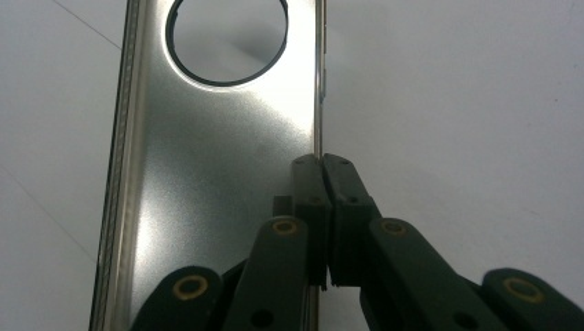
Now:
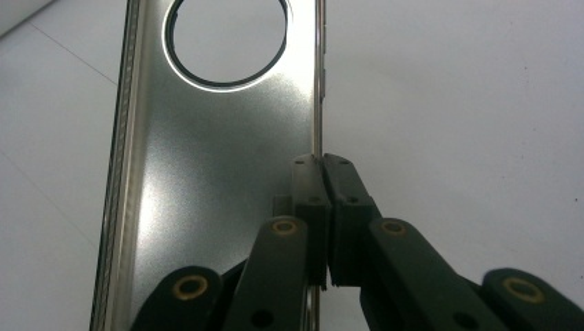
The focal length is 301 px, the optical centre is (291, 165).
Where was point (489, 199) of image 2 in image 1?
[510, 149]
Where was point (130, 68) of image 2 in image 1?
moved
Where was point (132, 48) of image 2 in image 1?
moved
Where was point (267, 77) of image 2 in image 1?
moved
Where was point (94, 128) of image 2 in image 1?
[33, 58]
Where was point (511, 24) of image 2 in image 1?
out of view
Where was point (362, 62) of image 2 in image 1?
out of view
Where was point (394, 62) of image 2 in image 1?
out of view
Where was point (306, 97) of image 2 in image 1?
moved
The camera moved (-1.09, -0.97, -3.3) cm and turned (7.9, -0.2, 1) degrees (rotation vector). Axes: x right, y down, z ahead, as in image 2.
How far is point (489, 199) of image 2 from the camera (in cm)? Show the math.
In image 1: (510, 149)
Lens distortion: small
With the camera's turn undone = (510, 149) rotated by (-7.9, 0.2, -1) degrees = (512, 187)
Disparity in x = 512 - 489 = 23 px
Pixels from centre = 512 - 291 = 221 px
Depth = (focal length · move right - pixels from centre · move ahead) / disparity = (301 · (-1.09) - 221 · (-3.3)) / 23 = (-328.09 - (-729.3)) / 23 = 401.21 / 23 = 17.4 cm
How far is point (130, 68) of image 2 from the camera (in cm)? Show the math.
In image 1: it moved, so can't triangulate
Depth ≈ 10.3 cm
